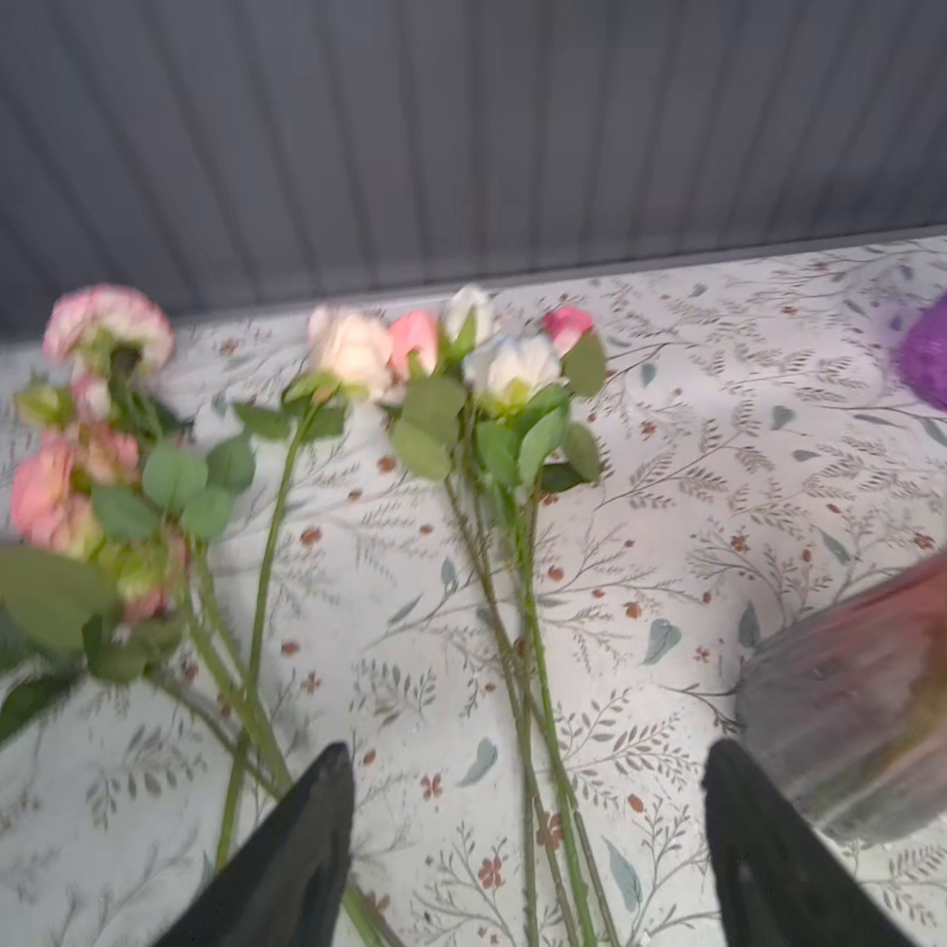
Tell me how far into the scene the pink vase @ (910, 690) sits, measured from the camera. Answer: 8.1 in
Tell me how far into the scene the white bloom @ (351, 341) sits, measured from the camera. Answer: 17.1 in
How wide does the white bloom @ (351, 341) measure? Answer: 2.7 in
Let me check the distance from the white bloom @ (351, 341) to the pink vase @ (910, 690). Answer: 15.8 in
